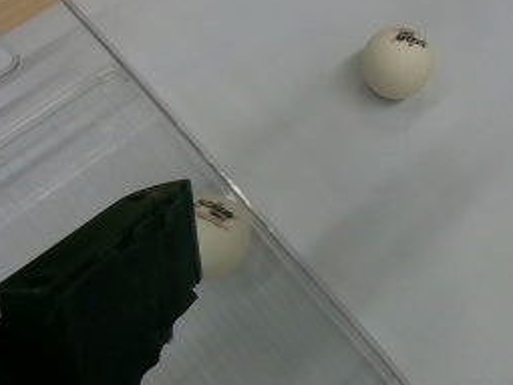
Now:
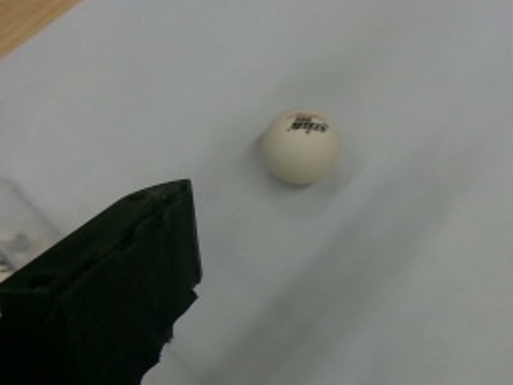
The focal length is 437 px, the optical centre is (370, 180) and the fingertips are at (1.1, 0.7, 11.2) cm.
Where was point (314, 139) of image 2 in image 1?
[413, 54]
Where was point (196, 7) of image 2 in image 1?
out of view
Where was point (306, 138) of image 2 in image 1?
[408, 50]
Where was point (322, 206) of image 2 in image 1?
[408, 125]
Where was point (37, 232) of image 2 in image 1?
[148, 119]
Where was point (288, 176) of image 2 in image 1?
[382, 88]
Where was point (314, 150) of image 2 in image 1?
[411, 65]
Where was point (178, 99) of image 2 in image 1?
[282, 12]
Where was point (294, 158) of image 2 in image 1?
[392, 70]
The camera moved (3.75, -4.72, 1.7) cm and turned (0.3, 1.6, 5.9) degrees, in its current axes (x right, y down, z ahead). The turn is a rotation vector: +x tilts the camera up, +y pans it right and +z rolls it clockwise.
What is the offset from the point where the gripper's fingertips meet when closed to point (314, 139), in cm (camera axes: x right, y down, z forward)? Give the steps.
Same point in image 1: (413, 54)
Lens distortion: small
Corrected for the turn = (413, 54) rotated by (-0.3, -1.6, -5.9) degrees = (388, 54)
Shift in y = 54 - 139 = -85 px
Pixels from centre = 54 - 180 = -126 px
Depth = (focal length * move down - pixels from centre * move ahead) / shift = (437 * (-4.72) - (-126) * 1.7) / (-85) = (-2062.64 - (-214.2)) / (-85) = -1848.44 / (-85) = 21.7 cm
Right of the camera = (x - centre x) * depth / focal length = (314 - 370) * 21.7 / 437 = -2.8 cm
Down from the camera = (y - centre y) * depth / focal length = (139 - 180) * 21.7 / 437 = -2.0 cm
Offset = (right, down, depth) - fingertips = (-2.8, -2.0, 21.7) - (1.1, 0.7, 11.2) = (-3.9, -2.7, 10.5) cm
Between the fingers? no
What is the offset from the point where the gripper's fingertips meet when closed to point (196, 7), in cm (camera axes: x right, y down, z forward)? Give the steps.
Same point in image 1: out of view, so can't triangulate
Depth by eye ≈ 27.4 cm
Right of the camera ≈ -11.0 cm
Down from the camera ≈ -11.0 cm
Offset = (right, down, depth) - fingertips = (-11.0, -11.0, 27.4) - (1.1, 0.7, 11.2) = (-12.1, -11.7, 16.2) cm
Between the fingers? no
